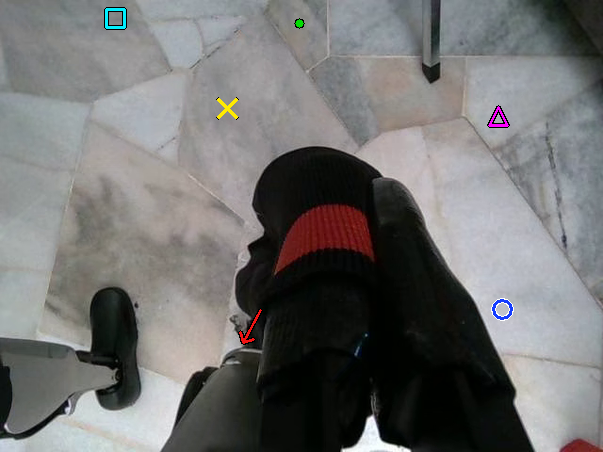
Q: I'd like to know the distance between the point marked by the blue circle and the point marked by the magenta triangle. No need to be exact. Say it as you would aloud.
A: Thirty-three centimetres
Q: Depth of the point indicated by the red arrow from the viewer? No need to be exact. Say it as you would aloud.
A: Sixty-two centimetres
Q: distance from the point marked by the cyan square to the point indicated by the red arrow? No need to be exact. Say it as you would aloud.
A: Sixty-one centimetres
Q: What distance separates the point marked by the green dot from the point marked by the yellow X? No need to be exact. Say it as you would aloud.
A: Twenty centimetres
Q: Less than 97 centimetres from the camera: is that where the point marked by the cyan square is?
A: Yes
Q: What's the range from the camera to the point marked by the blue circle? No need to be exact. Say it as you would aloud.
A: Sixty-four centimetres
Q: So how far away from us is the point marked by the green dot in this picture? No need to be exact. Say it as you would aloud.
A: Sixty-nine centimetres
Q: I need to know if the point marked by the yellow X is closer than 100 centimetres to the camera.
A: Yes
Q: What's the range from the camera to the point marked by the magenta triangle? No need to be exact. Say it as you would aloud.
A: Sixty-seven centimetres
